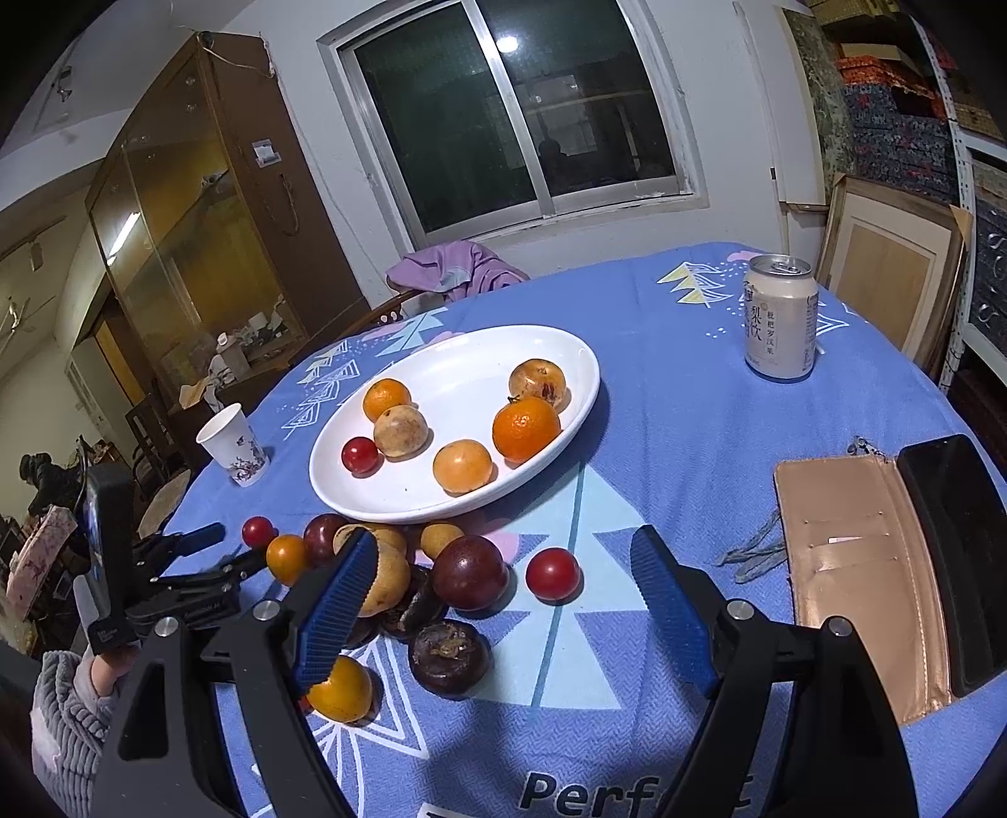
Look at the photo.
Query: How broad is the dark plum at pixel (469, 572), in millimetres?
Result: Approximately 38 millimetres
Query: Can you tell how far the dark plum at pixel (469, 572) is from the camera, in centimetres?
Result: Approximately 17.9 centimetres
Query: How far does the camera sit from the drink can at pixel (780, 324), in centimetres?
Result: Approximately 22.4 centimetres
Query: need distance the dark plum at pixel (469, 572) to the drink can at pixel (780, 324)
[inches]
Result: Approximately 10.5 inches
